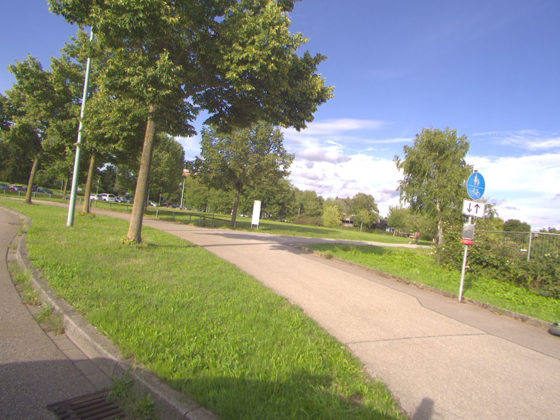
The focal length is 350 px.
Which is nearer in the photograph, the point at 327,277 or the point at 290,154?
the point at 327,277

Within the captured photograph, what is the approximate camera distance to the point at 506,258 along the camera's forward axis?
462 inches

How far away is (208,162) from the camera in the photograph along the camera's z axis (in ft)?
72.9

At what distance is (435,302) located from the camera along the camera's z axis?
7221mm

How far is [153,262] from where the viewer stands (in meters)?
8.02

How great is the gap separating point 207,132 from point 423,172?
20574 mm

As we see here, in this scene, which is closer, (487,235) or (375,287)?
(375,287)

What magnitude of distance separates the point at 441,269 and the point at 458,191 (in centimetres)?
2038

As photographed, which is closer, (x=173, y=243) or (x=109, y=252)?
(x=109, y=252)

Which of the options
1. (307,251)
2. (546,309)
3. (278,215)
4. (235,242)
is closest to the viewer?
(546,309)

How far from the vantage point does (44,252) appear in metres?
7.39

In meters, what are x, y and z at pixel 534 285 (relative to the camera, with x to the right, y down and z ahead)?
(8.12, 2.31, 10.74)

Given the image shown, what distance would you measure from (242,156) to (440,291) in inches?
584

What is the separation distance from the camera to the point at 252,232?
22029 millimetres

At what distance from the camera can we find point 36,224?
12.4 m

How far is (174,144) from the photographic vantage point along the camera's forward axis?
3199cm

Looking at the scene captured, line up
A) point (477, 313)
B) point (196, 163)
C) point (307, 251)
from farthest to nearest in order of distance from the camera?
point (196, 163)
point (307, 251)
point (477, 313)

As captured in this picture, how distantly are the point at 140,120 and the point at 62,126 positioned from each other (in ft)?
25.5

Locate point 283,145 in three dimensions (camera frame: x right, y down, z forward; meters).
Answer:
(0.23, -4.20, 23.37)

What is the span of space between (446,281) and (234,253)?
654 cm

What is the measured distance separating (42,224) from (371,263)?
11979 millimetres

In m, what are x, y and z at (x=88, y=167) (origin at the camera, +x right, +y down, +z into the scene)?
(-10.72, -2.30, 19.76)

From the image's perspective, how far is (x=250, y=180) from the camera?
23312 mm
